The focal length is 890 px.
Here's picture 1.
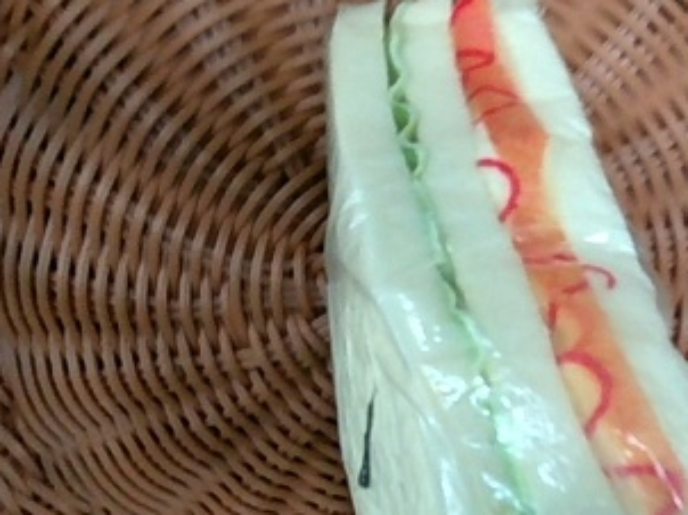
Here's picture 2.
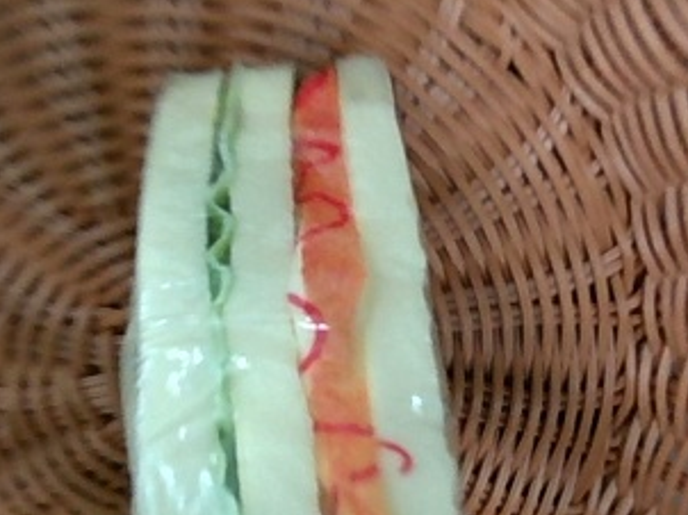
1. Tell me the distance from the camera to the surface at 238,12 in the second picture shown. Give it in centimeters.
19.5 cm.
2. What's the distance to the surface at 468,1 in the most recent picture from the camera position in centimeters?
Roughly 19.2 cm from the viewpoint.
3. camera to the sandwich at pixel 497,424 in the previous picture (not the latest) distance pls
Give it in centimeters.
I'd say 14.3 cm.
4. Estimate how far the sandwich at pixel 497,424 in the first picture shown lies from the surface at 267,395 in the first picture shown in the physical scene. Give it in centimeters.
Roughly 10.7 cm in a straight line.
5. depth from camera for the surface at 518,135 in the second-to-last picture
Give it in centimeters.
Roughly 16.9 cm from the viewpoint.
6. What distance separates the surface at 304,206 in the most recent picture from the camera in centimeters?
The camera is 16.6 cm from the surface at 304,206 in the most recent picture.
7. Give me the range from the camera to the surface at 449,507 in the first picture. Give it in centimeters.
14.4 cm or so.
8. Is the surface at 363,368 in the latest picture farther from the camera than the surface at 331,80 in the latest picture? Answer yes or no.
no
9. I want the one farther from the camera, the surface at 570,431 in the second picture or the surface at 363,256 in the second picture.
The surface at 570,431 in the second picture, I'd say.
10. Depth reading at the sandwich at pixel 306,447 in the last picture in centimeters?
Roughly 14.4 cm from the viewpoint.
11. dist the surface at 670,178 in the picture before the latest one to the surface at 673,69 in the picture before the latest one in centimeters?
About 2.8 cm apart.
